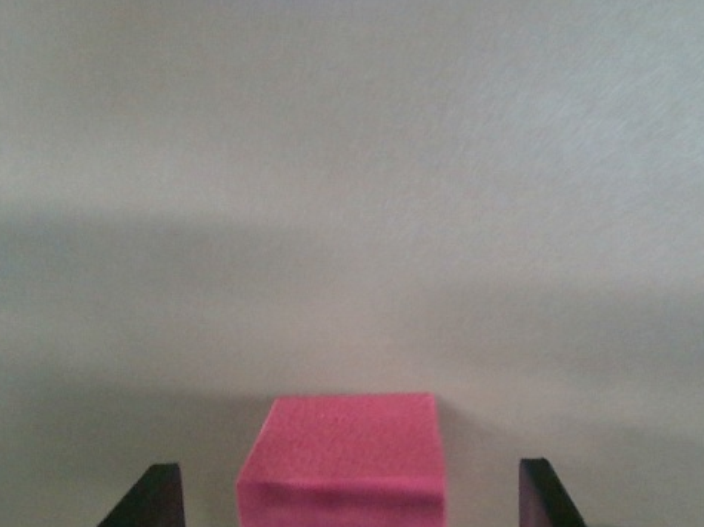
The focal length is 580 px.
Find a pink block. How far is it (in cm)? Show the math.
Pixel: (343, 480)
Endpoints: (239, 508), (444, 502)
Span in the image = √((444 − 239)² + (508 − 502)²) = 205 px
Actual span ≈ 5.6 cm
Depth = focal length × actual span ÷ span in the image = 580 × 5.6 ÷ 205 = 15.8 cm
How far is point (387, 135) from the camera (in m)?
0.204
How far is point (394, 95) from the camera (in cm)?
20.2
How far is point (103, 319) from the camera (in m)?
0.214
